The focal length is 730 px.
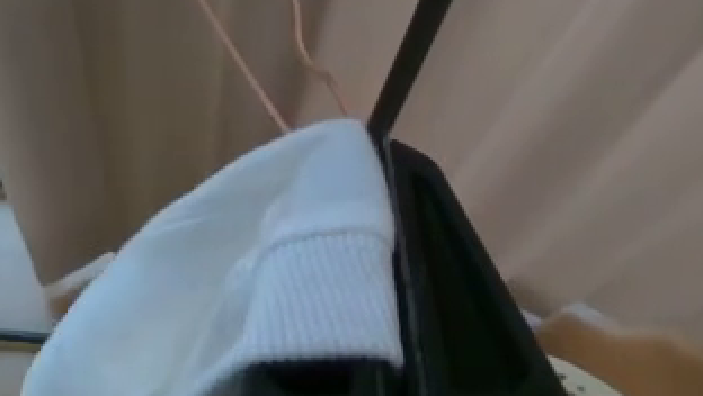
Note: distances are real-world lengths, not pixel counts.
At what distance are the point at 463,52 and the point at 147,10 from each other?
1.119ft

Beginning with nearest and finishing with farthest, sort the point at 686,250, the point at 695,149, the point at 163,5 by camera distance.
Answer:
the point at 163,5, the point at 695,149, the point at 686,250

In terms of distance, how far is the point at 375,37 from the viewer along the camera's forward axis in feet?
2.536

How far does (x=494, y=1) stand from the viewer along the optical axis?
74.2 cm

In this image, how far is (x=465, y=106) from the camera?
0.883 meters

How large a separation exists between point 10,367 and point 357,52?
0.887m

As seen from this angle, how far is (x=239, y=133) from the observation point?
39.33 inches

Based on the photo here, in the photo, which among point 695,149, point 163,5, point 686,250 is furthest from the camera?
point 686,250

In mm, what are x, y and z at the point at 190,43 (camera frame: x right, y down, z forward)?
(-183, -175, 827)

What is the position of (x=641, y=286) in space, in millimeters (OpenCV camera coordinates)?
(530, 164, 1366)

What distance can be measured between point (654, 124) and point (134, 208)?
2.382ft

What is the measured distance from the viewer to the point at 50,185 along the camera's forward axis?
3.458 feet

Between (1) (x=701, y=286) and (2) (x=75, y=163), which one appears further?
(1) (x=701, y=286)

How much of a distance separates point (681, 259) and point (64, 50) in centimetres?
102.9

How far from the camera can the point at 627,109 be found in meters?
0.869

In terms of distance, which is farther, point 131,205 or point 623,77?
point 131,205

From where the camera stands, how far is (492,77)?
83.0 centimetres

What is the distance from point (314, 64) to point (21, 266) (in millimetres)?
839

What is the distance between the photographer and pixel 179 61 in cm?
84.0

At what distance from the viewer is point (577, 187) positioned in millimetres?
1003

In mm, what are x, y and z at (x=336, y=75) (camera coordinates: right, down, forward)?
(-16, -137, 826)

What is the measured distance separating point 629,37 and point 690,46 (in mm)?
60

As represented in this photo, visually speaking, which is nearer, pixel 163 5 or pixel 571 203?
pixel 163 5
